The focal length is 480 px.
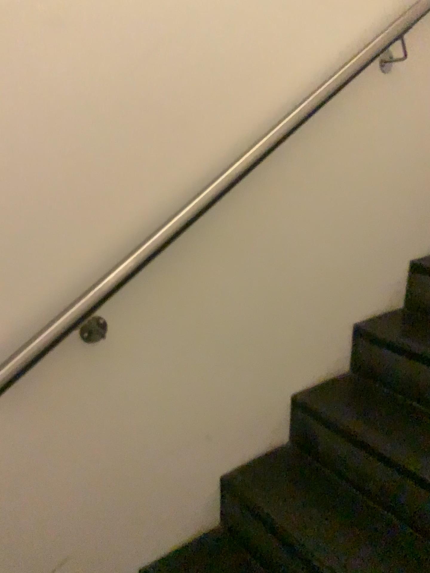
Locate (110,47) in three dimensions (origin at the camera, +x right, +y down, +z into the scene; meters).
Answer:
(-0.19, -0.43, 0.89)

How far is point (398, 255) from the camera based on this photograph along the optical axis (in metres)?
1.65

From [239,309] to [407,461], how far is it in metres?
0.56

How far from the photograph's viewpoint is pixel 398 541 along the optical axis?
3.81ft

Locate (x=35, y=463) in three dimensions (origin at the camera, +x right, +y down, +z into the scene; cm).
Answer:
(-37, 38, 102)

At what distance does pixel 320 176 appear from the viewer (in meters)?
1.33

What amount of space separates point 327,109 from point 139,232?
2.07 feet

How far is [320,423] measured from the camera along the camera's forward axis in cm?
141

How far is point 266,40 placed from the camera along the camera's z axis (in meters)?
1.10

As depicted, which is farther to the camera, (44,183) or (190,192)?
(190,192)

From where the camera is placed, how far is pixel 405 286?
5.41 ft

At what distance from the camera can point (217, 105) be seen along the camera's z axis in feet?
3.49

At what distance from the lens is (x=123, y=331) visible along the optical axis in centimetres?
106

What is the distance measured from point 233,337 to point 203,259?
25 centimetres

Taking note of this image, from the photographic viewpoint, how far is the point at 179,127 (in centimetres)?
102

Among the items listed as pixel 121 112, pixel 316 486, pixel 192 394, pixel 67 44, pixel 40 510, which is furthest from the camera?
pixel 316 486

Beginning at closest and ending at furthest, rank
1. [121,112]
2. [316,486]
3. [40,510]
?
1. [121,112]
2. [40,510]
3. [316,486]

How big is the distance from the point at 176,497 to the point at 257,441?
0.29 meters

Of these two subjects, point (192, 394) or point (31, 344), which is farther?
point (192, 394)

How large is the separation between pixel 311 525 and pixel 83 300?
0.81 m

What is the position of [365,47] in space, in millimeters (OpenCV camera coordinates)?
(381, -589, 1224)

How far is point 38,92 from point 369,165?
3.22 feet

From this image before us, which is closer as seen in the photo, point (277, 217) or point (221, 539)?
point (277, 217)
